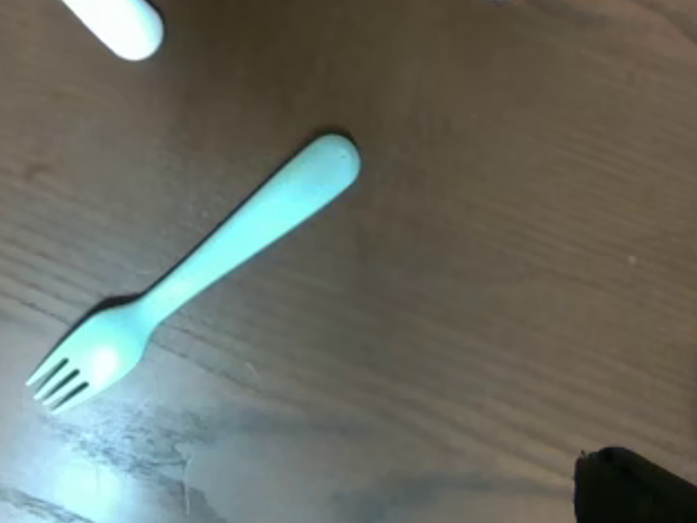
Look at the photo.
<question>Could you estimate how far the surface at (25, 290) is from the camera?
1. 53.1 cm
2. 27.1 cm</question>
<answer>2.</answer>
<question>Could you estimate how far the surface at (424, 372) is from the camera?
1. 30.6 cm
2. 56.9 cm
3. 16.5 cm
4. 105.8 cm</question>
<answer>1.</answer>
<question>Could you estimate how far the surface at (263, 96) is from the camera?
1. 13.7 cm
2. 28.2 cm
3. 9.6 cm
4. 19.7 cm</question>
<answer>2.</answer>
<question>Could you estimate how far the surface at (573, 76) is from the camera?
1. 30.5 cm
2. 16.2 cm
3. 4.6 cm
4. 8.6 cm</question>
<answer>1.</answer>
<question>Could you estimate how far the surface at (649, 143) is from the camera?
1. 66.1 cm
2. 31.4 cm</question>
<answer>2.</answer>
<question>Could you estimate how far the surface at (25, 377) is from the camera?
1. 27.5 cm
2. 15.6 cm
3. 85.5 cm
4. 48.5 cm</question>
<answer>1.</answer>
